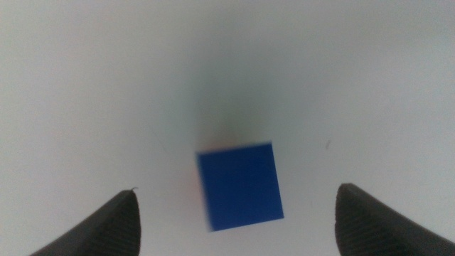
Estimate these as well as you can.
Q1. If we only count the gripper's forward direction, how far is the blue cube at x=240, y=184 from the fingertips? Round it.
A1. 0.09 m.

